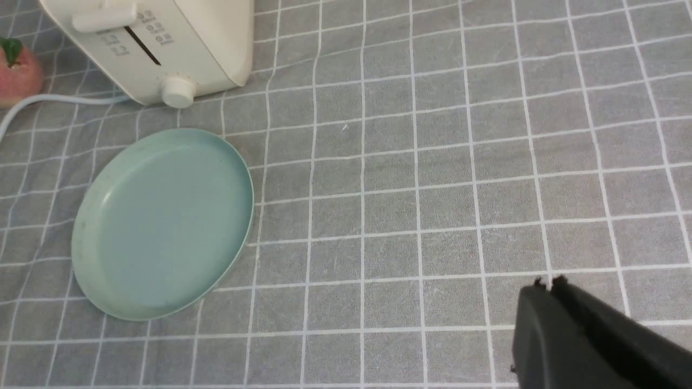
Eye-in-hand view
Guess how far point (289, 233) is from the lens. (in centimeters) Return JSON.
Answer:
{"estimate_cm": 44.3}
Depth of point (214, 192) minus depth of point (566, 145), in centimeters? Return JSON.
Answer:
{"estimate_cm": 6.8}
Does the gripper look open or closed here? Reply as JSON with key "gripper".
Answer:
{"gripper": "closed"}
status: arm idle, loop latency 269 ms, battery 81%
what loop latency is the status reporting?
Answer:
269 ms
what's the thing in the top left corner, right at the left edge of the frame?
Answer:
It's a rounded pinkish-red object with a bit of green on top, like a fake fruit.
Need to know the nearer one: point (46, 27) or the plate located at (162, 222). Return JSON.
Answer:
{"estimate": "plate located at (162, 222)"}
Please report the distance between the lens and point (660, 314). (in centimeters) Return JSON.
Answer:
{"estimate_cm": 34.4}
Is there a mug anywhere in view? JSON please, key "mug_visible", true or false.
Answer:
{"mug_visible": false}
